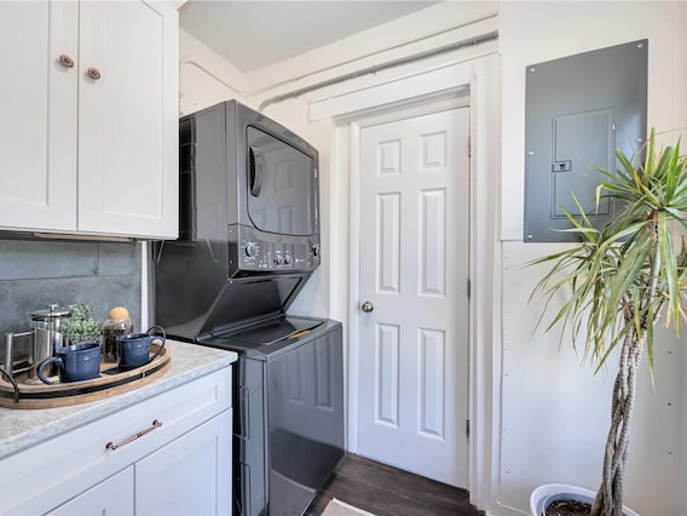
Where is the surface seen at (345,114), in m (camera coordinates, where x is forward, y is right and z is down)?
(2.08, 0.01, -0.93)

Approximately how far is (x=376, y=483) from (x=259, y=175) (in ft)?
6.09

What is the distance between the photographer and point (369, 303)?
2123 mm

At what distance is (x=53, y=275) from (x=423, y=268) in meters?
1.84

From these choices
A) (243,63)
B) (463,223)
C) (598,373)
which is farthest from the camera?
(243,63)

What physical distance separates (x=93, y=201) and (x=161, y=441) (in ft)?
2.89

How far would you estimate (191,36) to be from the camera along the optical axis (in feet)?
6.62

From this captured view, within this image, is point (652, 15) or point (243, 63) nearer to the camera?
point (652, 15)

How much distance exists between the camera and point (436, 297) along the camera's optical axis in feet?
6.40

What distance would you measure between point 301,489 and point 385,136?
2.04 metres

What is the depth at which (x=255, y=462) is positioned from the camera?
4.33ft

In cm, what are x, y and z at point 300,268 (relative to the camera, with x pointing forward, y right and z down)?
(182, -25, 6)

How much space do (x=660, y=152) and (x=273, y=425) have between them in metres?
1.89

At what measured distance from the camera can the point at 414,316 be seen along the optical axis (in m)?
2.00

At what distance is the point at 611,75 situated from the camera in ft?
4.60

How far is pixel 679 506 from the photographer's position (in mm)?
1304

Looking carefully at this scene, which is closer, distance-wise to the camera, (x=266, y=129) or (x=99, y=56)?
(x=99, y=56)

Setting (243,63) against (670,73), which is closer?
(670,73)

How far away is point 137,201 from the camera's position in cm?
129

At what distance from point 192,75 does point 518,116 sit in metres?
1.92

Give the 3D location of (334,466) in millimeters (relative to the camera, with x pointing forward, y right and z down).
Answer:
(1881, -58, 1225)

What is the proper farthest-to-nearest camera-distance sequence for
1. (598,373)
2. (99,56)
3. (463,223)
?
(463,223), (598,373), (99,56)

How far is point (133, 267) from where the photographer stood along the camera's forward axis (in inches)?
63.1
